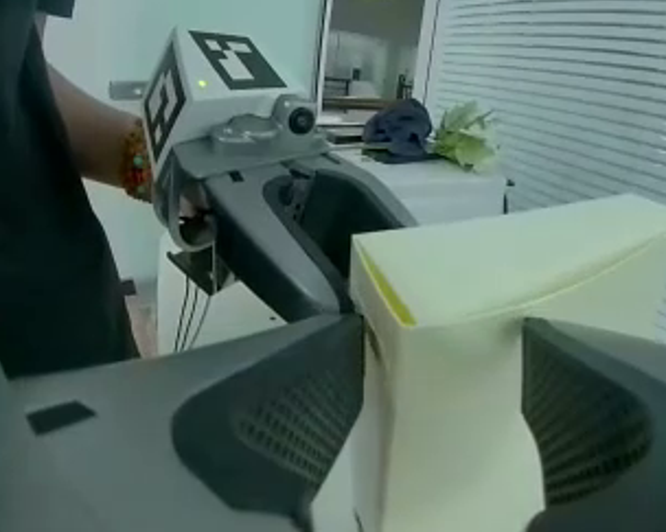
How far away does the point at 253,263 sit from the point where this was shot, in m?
Approx. 0.148 m.

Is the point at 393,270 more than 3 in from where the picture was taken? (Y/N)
Y.

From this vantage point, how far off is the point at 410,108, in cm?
Approx. 44.7 cm.

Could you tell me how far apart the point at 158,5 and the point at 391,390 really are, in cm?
Approx. 174.9 cm.

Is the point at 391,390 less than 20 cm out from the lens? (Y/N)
Y.

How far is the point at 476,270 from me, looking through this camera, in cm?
Approx. 10.5 cm.

